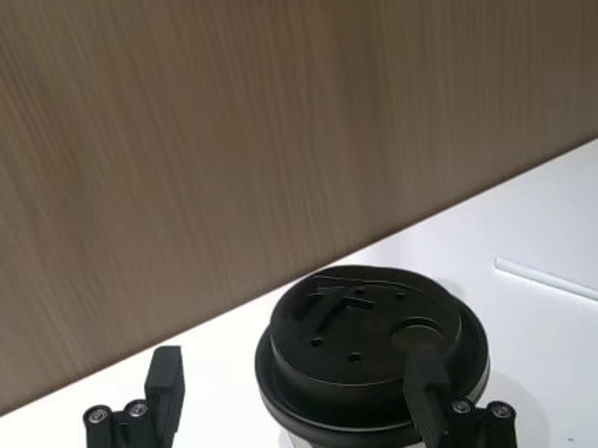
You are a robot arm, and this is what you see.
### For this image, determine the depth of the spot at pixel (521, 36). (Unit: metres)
0.425 m.

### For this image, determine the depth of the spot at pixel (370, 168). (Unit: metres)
0.405 m.

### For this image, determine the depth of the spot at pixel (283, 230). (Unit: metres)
0.387 m.

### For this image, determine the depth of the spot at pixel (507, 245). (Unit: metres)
0.409 m.

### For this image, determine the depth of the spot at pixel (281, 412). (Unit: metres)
0.181 m.

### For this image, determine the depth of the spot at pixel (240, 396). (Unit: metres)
0.326 m.

